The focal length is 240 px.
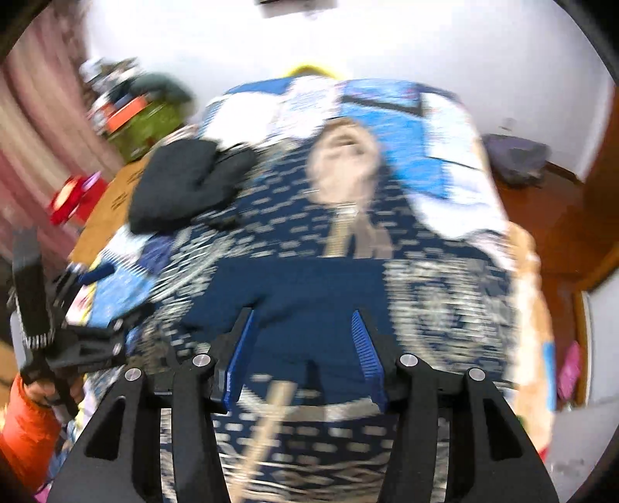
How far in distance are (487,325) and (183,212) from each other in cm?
42.5

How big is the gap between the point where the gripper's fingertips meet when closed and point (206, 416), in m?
0.081

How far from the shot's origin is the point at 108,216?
63.9 cm

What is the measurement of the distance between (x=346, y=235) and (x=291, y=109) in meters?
0.448

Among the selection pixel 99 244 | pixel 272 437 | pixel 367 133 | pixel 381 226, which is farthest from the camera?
pixel 99 244

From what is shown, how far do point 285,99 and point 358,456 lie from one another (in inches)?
29.21

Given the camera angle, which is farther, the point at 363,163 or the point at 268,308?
the point at 363,163

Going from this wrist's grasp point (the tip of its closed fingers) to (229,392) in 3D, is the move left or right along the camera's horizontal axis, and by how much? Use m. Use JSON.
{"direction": "left", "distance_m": 0.025}

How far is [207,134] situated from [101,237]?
19.65 inches

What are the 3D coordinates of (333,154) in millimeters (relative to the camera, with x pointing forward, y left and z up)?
(379, -54, 174)

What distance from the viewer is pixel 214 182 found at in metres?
0.372

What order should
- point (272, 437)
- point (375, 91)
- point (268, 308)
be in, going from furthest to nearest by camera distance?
1. point (375, 91)
2. point (268, 308)
3. point (272, 437)

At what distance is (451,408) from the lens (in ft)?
0.198

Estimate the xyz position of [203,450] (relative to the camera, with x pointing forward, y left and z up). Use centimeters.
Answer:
(4.0, 2.4, -4.7)

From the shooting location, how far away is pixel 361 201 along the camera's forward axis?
1.037 ft

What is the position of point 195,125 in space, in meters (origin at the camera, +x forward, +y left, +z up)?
(0.900, 0.492, 0.601)

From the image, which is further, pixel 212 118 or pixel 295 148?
pixel 212 118

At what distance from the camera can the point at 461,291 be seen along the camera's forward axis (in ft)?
0.644

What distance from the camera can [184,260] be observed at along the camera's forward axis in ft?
1.050

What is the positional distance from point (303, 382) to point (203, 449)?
169 mm

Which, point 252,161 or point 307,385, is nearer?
point 307,385

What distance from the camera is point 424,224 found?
276 millimetres

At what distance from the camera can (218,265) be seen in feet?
1.020

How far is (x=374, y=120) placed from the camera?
1.565 ft

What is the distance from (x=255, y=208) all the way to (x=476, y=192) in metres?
0.410

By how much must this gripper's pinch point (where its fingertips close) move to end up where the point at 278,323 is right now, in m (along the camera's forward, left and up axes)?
(0.125, 0.027, -0.037)

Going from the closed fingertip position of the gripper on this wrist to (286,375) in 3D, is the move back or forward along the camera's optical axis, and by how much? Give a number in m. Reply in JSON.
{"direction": "forward", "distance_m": 0.077}
